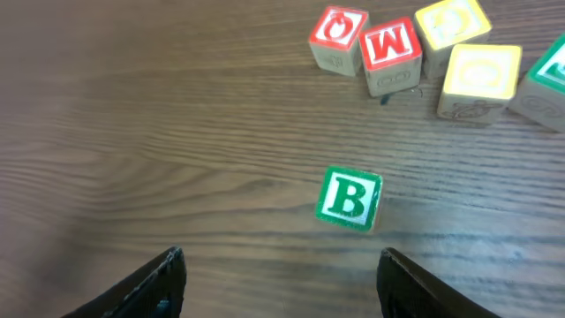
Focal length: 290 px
Input: With the photo rotated by one half turn, is the green-marked block at (350,194) to the left or right of the tree block at (481,78)?
Output: Right
Input: With x increasing toward the image's left edge, which of the green-marked block at (350,194) or the tree block at (481,78) has the larger x?
Output: The green-marked block
